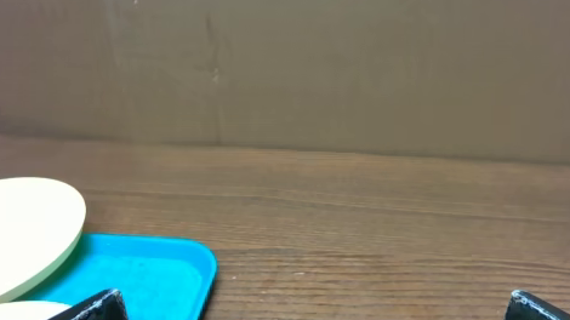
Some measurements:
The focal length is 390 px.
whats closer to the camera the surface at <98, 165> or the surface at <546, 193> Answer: the surface at <546, 193>
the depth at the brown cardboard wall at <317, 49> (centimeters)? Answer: approximately 54.9 centimeters
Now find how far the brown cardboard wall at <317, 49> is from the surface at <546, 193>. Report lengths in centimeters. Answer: approximately 36.6 centimeters
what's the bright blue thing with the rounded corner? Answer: it looks like a shallow plastic tray.
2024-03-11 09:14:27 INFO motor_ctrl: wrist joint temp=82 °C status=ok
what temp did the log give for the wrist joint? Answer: 82 °c
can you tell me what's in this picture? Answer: a wooden surface in front of a plain brown backdrop, with a blue tray and white rounded items at the lower left and dark gripper tips at the bottom edge.
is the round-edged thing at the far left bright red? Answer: no, it's white.
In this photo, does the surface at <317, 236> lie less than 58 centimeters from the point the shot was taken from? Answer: yes
